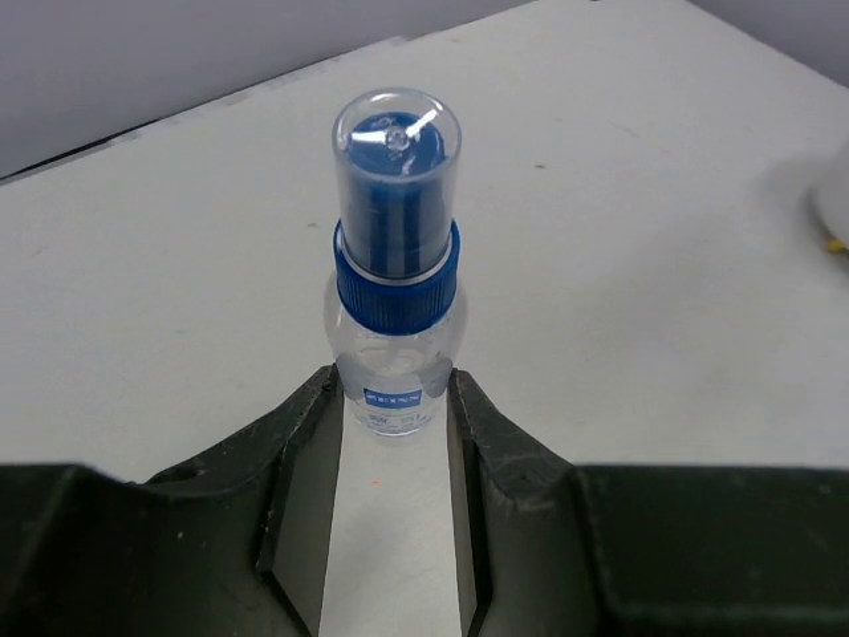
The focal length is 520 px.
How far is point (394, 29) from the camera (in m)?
0.571
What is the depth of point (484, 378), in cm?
34.1
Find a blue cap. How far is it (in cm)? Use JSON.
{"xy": [395, 136], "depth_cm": 6.6}
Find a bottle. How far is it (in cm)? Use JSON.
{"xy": [393, 297], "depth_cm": 8.6}
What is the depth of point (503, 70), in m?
0.534
